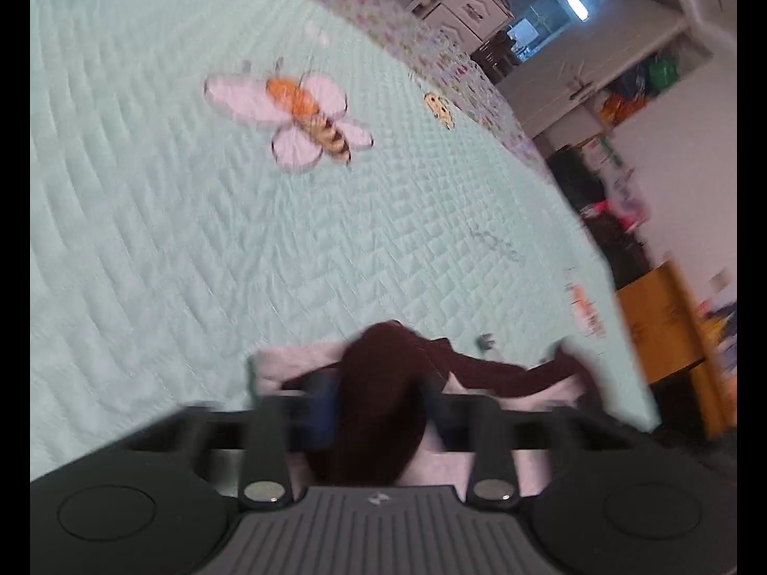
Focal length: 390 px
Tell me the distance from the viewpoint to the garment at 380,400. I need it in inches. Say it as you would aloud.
six inches

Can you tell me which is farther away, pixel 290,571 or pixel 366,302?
pixel 366,302

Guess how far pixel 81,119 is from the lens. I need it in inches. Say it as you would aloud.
six inches

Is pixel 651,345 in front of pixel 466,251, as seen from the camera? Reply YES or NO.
NO

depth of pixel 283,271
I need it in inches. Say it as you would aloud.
nine inches

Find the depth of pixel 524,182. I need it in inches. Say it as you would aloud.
thirty inches

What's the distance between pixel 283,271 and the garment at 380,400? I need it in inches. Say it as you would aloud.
four inches

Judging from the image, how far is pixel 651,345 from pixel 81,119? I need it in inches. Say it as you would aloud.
sixty-three inches

